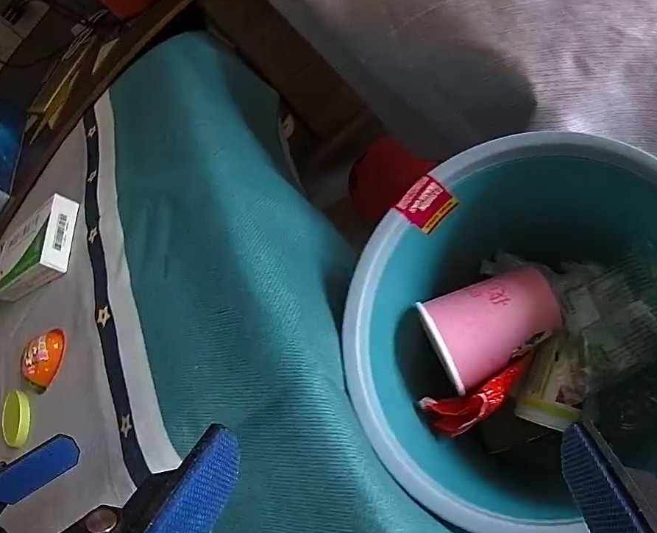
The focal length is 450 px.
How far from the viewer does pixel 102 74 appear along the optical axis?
18.79 inches

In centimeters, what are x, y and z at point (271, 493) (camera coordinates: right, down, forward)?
(-3.0, 10.5, 19.1)

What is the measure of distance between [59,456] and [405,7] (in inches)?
14.69

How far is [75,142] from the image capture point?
0.47 metres

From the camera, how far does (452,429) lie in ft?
0.89

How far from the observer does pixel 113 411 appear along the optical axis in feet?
0.88

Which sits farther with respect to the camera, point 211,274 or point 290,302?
point 211,274

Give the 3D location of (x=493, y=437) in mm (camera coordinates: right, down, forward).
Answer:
(132, 140, 332)

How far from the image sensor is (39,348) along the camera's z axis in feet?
1.06

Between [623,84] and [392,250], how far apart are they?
188mm

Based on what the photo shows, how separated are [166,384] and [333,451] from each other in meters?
0.12

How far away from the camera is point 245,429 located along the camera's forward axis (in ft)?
0.69

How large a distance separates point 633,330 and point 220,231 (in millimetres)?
265

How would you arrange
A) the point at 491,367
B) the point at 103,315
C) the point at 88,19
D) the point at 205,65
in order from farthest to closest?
the point at 88,19, the point at 205,65, the point at 103,315, the point at 491,367

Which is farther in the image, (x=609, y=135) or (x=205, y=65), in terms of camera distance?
(x=205, y=65)

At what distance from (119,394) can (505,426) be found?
0.29 m

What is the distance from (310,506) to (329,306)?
12.5 centimetres

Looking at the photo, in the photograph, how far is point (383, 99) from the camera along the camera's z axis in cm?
45.8

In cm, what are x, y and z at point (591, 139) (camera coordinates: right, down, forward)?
(15.0, -7.9, 22.5)

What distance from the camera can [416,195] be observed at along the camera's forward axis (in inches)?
10.57

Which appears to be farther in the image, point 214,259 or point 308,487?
point 214,259

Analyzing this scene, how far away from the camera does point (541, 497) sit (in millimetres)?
224

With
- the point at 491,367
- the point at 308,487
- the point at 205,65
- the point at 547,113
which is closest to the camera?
the point at 308,487
